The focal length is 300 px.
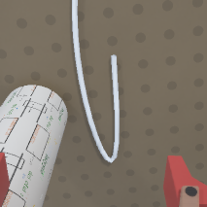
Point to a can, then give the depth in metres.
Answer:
[26,155], 0.180 metres

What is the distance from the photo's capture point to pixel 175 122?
26.5 centimetres

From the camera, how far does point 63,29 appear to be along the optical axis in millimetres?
229

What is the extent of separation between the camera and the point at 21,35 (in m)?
0.233

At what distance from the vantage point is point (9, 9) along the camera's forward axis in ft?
0.733
